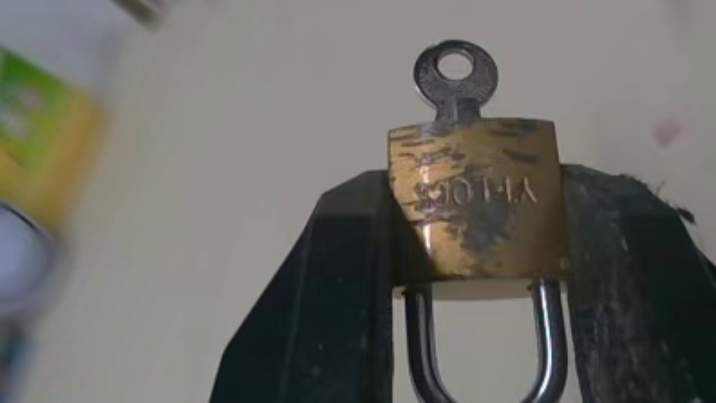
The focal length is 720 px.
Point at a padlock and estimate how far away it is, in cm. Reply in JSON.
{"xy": [478, 187], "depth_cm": 9.1}
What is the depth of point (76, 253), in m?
0.543
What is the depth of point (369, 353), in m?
0.064
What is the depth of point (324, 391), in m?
0.061
